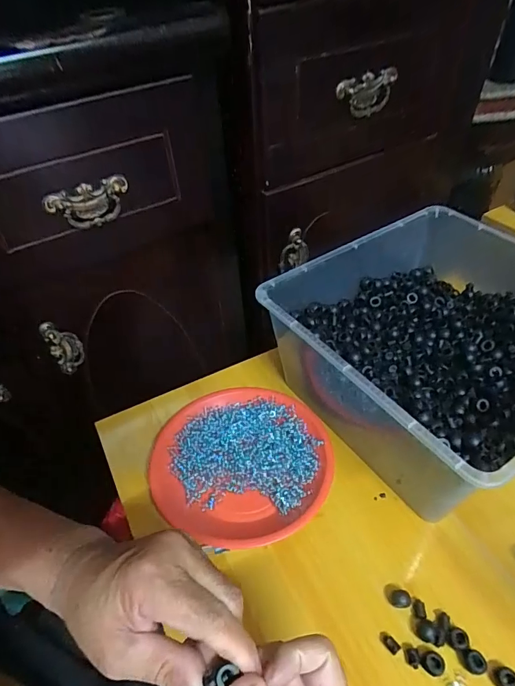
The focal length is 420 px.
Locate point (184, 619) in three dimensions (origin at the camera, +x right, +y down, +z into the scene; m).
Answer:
(-0.039, 0.150, 0.205)

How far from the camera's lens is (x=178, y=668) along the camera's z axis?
20.5cm

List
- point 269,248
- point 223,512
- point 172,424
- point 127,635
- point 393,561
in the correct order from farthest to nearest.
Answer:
point 269,248 → point 172,424 → point 223,512 → point 393,561 → point 127,635

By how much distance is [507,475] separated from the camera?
282mm

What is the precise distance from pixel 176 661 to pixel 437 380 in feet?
1.27

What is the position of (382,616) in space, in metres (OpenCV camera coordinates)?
(0.111, 0.245, 0.339)

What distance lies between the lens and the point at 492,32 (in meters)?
0.63

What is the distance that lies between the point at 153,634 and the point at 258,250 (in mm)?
512

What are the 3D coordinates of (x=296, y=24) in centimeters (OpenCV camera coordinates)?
(4.0, -31.4, 46.8)

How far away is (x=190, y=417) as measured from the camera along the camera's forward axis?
19.20 inches

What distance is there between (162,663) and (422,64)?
2.357 feet

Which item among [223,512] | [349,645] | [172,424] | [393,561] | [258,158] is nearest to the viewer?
[349,645]

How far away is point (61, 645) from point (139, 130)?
52.8cm

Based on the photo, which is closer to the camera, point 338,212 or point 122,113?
point 122,113

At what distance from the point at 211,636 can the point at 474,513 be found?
1.045 feet

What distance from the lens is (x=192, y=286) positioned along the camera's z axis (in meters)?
0.65

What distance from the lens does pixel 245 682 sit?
0.20m

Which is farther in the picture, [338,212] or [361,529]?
[338,212]

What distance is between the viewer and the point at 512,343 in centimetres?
48.8

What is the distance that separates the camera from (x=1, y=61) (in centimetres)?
37.0

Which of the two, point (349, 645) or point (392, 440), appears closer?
point (349, 645)

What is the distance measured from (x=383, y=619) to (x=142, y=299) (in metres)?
0.52

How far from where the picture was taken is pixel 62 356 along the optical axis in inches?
22.79
